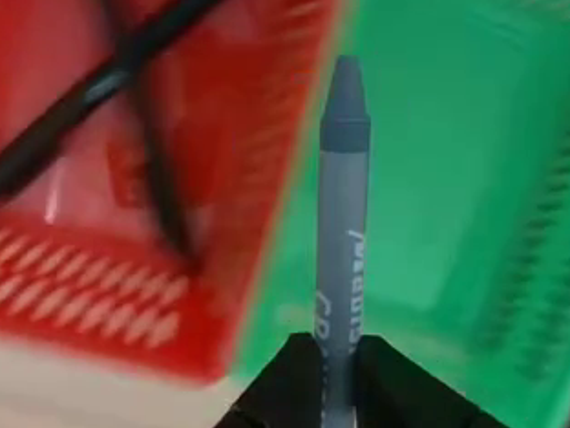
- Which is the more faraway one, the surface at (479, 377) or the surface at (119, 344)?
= surface at (479, 377)
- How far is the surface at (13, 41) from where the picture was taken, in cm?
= 19.9
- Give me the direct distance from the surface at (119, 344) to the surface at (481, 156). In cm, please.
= 14.8
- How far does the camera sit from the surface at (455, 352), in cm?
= 24.1
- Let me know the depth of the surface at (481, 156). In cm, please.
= 22.7
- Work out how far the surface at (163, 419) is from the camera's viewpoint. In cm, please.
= 23.7
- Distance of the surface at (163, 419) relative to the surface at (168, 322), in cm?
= 6.8
